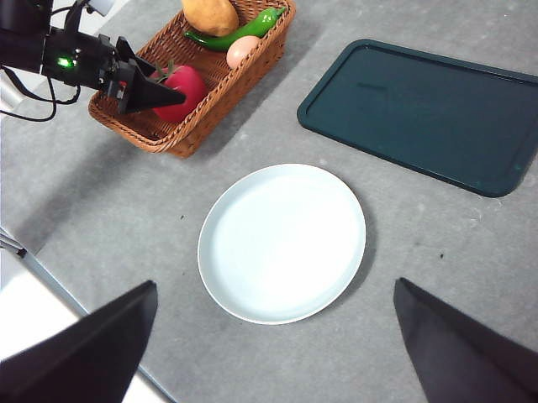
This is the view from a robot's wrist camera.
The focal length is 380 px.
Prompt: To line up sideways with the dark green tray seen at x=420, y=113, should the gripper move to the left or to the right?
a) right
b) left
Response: a) right

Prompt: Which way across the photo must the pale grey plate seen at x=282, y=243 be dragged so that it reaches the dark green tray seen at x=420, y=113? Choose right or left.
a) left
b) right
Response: b) right

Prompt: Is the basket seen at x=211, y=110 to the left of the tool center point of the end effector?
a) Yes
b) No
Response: a) Yes

